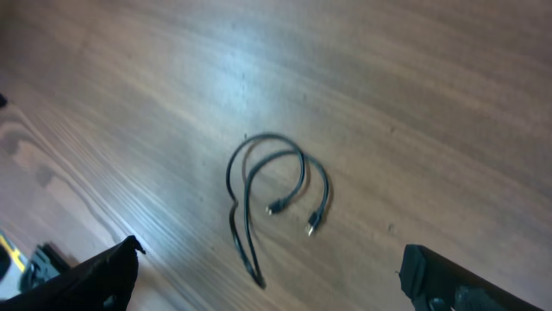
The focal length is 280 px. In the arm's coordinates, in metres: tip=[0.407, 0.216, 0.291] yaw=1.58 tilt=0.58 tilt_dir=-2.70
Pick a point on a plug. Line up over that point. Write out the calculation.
Plug: at (315, 219)
Going straight down, the gripper lands at: (331, 199)
Offset right in the image ≈ -0.022 m
Offset up in the image ≈ -0.028 m
Image right, in the arm's axes = (cos(yaw), sin(yaw)) = (cos(1.58), sin(1.58)) = (-0.009, 1.000)
Image up, in the arm's axes = (-sin(yaw), cos(yaw)) = (-1.000, -0.009)
Move = offset right · image right + offset up · image up = -0.022 · (-0.009, 1.000) + (-0.028) · (-1.000, -0.009) = (0.028, -0.022) m
New position = tip + move = (0.407, 0.216) + (0.028, -0.022) = (0.435, 0.194) m
Distance to move = √(0.028² + (-0.022)²) = 0.036 m
Already lined up (within 0.02 m)? 0.036 ≥ 0.02, so no
